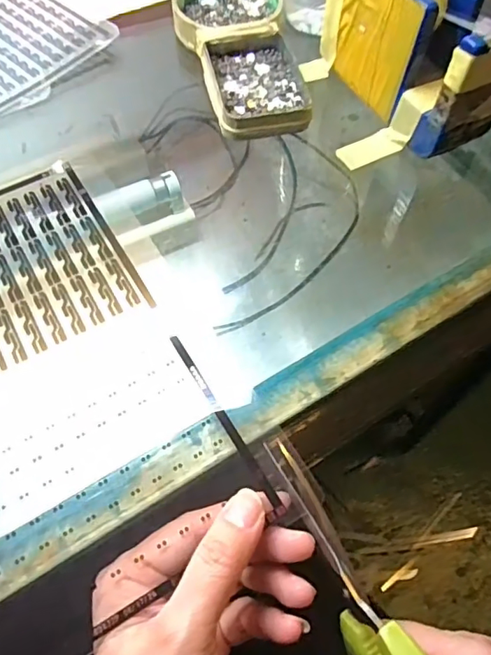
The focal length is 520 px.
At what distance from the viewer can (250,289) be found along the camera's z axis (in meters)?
0.480

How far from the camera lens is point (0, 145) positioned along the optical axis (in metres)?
0.563

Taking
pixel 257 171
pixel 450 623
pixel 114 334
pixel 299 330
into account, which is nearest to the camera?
pixel 114 334

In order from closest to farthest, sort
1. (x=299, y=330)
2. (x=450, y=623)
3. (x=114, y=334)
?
1. (x=114, y=334)
2. (x=299, y=330)
3. (x=450, y=623)

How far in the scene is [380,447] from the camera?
1011mm

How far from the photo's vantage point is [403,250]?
1.677ft

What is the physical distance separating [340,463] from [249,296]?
611 millimetres

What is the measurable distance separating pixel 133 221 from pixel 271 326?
153 millimetres

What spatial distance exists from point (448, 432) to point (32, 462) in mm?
1067

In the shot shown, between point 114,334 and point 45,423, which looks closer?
point 45,423

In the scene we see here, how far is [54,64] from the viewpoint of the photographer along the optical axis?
36.9cm

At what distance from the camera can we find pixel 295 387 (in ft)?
0.864

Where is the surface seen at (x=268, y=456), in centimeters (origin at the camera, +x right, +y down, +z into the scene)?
(1.0, 5.9, 23.9)

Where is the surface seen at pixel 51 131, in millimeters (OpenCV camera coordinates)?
(-216, -218, 575)

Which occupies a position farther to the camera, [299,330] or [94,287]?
[299,330]

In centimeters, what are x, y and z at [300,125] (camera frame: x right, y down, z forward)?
(3.6, -13.4, 34.5)

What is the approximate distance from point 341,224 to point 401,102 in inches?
7.82

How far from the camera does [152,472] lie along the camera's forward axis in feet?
0.787

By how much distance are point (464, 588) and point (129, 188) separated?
2.899 feet

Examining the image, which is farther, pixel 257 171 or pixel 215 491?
pixel 257 171

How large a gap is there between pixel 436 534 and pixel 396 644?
2.829ft

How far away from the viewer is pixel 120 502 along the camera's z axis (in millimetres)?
231

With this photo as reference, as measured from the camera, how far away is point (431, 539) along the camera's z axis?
965 millimetres
